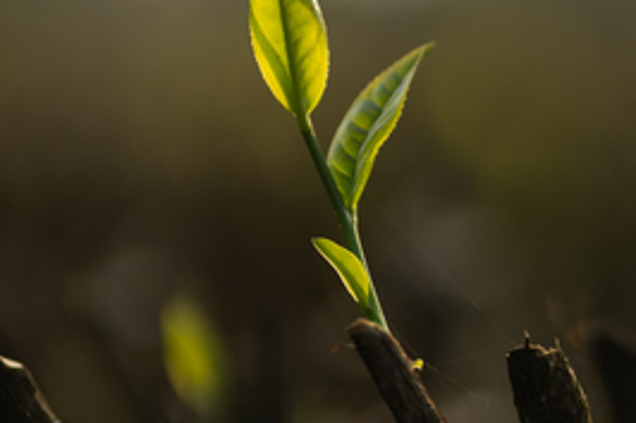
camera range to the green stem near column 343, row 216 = 0.120m
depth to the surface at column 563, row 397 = 0.105m
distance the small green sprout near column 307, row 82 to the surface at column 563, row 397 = 0.054m
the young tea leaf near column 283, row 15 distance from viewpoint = 0.121m
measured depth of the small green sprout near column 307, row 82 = 0.125m
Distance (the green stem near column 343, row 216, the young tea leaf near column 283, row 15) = 0.029m
